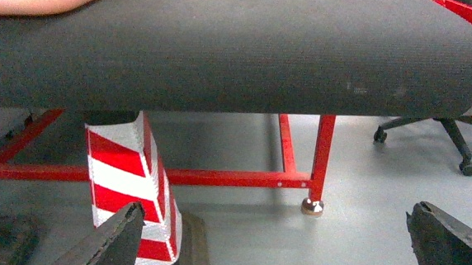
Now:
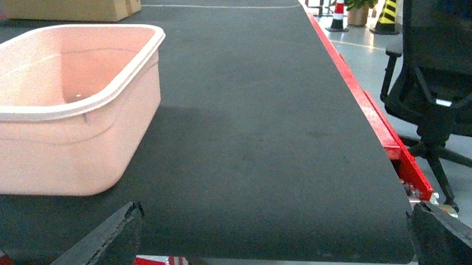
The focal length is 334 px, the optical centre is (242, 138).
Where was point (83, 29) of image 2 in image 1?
out of view
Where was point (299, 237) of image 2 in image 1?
[322, 55]
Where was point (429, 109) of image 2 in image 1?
hidden
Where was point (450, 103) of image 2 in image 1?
hidden
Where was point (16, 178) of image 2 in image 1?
out of view
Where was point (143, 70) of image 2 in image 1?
out of view
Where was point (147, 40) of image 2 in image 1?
out of view
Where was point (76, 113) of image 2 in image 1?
out of view
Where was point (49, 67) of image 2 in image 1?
out of view
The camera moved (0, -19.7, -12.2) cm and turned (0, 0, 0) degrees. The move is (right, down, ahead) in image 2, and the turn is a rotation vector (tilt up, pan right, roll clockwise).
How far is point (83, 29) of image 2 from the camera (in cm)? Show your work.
Match in image 1: out of view, so can't triangulate
Depth ≈ 59.4 cm
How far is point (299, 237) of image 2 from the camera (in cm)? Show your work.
Match in image 1: (322, 55)
Lens distortion: small
With the camera's turn undone = (322, 55) rotated by (0, 0, 0) degrees = (322, 55)
Parallax in y = 55 - 237 = -182 px
Pixels from centre = 55 - 138 = -83 px
Depth = (focal length × move down - pixels from centre × move ahead) / parallax = (334 × (-19.7) - (-83) × (-12.2)) / (-182) = (-6579.8 - 1012.6) / (-182) = -7592.4 / (-182) = 41.7 cm
